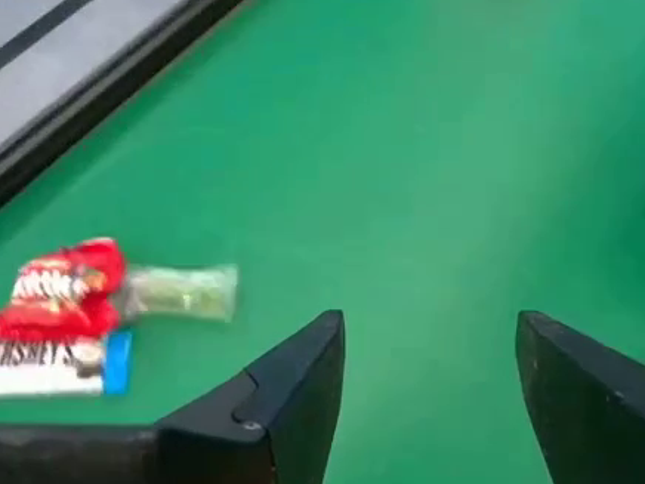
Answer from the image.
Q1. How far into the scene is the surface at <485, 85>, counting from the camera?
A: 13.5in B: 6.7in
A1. A: 13.5in

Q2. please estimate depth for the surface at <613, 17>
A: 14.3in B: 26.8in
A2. A: 14.3in

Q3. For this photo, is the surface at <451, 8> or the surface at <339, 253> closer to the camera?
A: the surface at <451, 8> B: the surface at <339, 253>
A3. B: the surface at <339, 253>

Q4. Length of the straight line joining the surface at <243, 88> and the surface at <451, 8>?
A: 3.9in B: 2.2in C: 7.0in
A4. C: 7.0in

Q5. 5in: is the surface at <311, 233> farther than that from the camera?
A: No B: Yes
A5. B: Yes

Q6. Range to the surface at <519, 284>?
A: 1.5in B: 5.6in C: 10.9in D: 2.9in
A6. C: 10.9in

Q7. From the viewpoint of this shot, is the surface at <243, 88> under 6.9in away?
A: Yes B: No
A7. B: No

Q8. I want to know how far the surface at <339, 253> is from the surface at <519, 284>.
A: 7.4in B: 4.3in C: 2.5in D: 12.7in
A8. B: 4.3in

